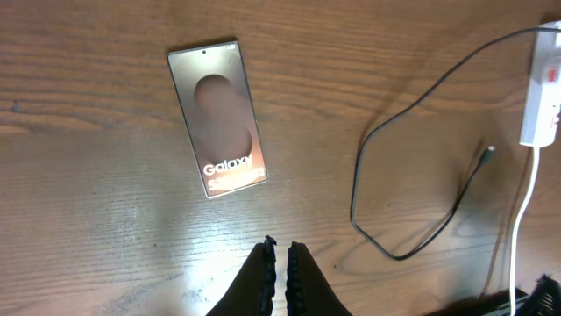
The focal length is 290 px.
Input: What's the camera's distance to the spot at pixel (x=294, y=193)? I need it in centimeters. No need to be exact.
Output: 38cm
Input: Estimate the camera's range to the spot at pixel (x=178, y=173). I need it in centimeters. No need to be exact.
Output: 32cm
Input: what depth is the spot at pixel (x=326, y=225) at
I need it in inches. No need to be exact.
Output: 16in
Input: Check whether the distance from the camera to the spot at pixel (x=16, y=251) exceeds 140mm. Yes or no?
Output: Yes
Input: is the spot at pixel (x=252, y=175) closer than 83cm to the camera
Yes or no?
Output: Yes
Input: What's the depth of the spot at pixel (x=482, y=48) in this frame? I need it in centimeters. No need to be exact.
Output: 43cm
